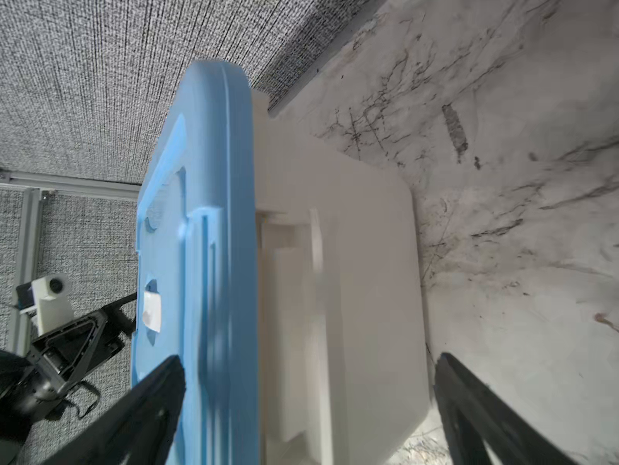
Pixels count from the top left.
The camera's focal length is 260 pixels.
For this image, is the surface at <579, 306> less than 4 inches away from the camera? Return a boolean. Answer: false
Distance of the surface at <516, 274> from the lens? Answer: approx. 6.6 inches
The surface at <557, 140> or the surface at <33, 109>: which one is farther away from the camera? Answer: the surface at <33, 109>
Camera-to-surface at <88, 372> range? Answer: approx. 13.2 inches
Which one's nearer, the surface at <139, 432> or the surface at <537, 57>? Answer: the surface at <139, 432>
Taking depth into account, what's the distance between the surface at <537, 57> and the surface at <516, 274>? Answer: approx. 5.0 inches
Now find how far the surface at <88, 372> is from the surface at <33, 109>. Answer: approx. 17.0 inches
